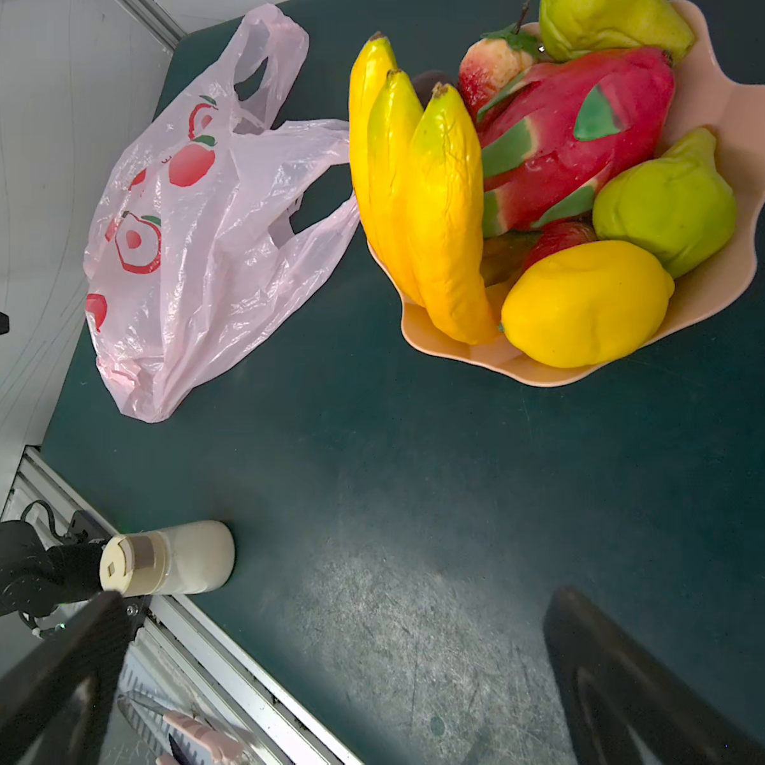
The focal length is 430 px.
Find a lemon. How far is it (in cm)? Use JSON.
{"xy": [585, 306], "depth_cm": 22.1}
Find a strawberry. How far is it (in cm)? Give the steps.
Location: (504, 51)
Edge pixels: (475, 43), (510, 80)
Apparent size = √((510 - 475)² + (80 - 43)²) = 51 px
Physical size ≈ 3.6 cm
Distance = focal length · physical size / apparent size = 430 · 3.6 / 51 = 30.4 cm
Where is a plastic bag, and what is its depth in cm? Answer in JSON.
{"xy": [203, 269], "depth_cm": 46.9}
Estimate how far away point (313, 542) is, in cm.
40.0
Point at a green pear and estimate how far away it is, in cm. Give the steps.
Location: (666, 205)
Edge pixels: (643, 163), (702, 261)
Apparent size = √((702 - 643)² + (261 - 163)²) = 114 px
Physical size ≈ 5.8 cm
Distance = focal length · physical size / apparent size = 430 · 5.8 / 114 = 21.9 cm
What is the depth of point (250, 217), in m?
0.443
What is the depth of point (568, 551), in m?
0.292
